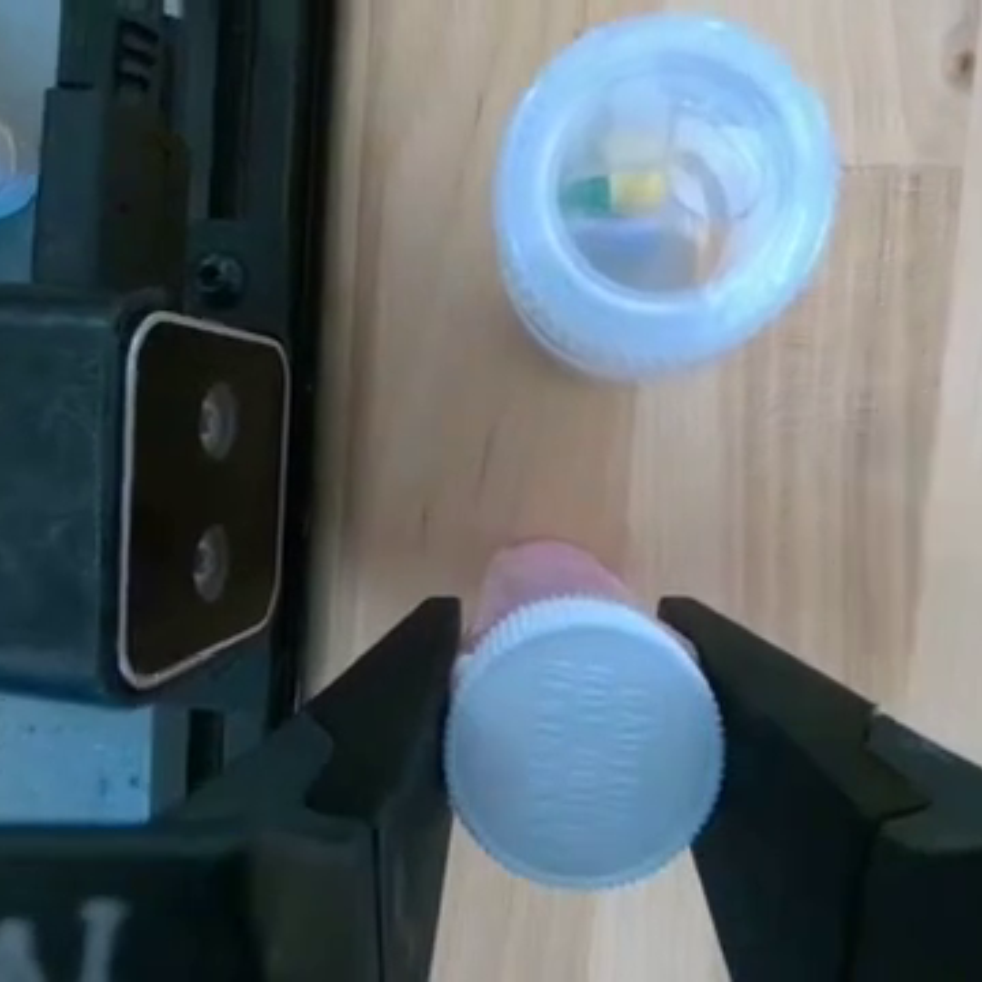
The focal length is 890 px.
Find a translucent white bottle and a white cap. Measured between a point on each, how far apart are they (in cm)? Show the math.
Translucent white bottle: pixel (664, 186), depth ≈ 7.9 cm
White cap: pixel (585, 743), depth ≈ 8.1 cm
Offset in the image plane ≈ 5.1 cm
Depth offset = 8.1 − 7.9 = 0.2 cm
Distance = √(offset in the image plane² + depth offset²) = √(5.1² + 0.2²) = 5.1 cm
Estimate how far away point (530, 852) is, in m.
0.081
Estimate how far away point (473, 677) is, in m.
0.081
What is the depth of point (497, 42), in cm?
13.7
